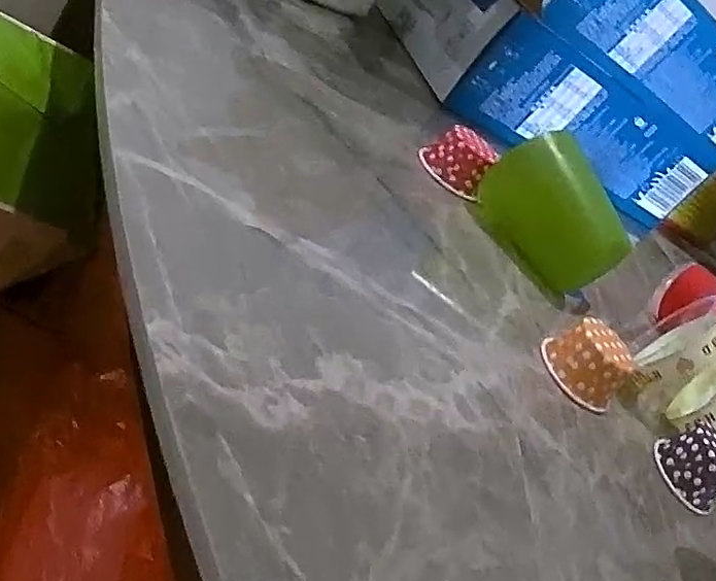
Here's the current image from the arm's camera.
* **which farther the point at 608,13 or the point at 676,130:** the point at 676,130
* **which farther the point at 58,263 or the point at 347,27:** the point at 347,27
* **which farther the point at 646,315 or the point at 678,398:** the point at 646,315
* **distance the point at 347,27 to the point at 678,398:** 0.410 metres
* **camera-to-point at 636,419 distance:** 0.410 metres
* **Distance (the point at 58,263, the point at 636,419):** 0.388 metres
